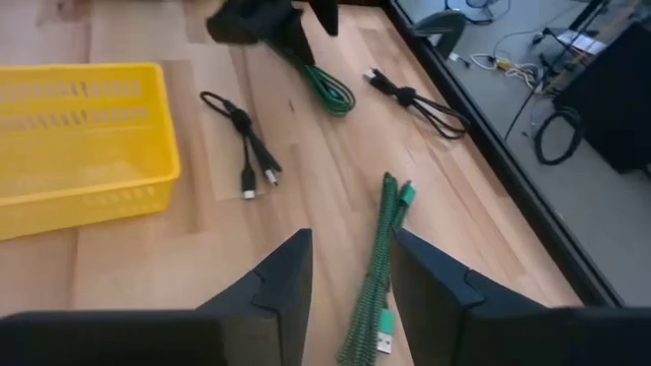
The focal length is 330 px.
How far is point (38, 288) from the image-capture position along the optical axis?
0.202m

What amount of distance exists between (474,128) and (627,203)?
78.78 inches

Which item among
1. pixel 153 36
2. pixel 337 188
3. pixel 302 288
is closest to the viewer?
pixel 302 288

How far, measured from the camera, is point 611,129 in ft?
6.064

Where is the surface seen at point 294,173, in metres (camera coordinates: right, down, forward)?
(-0.025, -0.011, 0.298)

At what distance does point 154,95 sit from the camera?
257 millimetres

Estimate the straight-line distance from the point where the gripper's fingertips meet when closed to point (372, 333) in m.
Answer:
0.142

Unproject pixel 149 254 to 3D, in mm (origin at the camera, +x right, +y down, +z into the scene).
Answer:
(-121, 49, 229)

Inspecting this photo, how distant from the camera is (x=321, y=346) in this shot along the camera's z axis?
223 millimetres

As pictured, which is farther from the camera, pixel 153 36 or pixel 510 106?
pixel 510 106

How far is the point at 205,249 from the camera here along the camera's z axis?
241 millimetres

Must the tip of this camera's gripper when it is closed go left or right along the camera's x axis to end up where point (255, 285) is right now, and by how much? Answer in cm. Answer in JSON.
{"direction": "left", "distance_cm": 2.4}

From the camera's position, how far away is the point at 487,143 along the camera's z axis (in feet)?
1.213

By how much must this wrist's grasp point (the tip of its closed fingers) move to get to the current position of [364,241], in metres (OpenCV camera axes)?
(0.024, 0.029, 0.167)

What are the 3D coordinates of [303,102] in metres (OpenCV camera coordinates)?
(-0.021, -0.088, 0.353)

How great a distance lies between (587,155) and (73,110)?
7.900ft

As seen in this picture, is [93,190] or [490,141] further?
[490,141]

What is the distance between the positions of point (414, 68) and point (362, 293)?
12.69 inches

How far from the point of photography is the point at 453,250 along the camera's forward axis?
0.293 metres

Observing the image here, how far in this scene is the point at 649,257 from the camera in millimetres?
1569

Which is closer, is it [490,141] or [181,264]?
[181,264]

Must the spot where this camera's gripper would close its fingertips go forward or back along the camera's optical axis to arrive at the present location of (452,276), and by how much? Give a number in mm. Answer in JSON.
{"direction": "back", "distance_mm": 37}

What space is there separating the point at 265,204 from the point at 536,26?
338.1 cm

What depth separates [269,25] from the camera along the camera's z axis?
25.9 cm

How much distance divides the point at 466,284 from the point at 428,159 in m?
0.298

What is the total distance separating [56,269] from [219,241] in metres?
0.101

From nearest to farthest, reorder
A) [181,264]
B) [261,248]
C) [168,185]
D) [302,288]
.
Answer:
[302,288]
[168,185]
[181,264]
[261,248]
